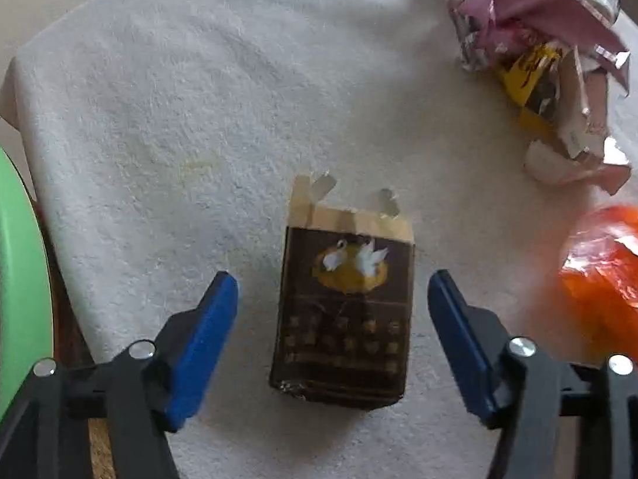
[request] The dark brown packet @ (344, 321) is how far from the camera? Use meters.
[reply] approximately 0.11 m
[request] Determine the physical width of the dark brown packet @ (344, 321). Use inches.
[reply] approximately 2 in
